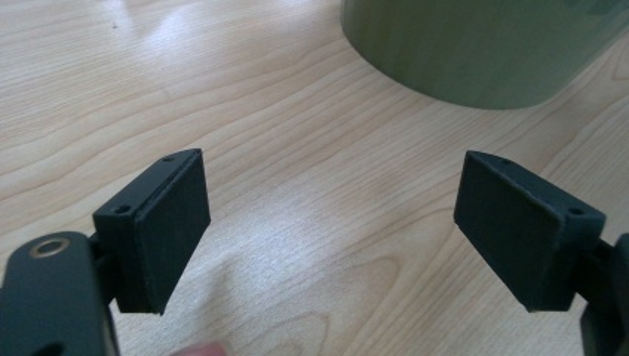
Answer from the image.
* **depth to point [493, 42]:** 15.0 cm
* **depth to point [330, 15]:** 22.8 cm
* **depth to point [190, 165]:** 8.8 cm
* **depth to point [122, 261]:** 6.7 cm
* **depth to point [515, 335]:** 11.6 cm
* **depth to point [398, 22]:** 16.8 cm
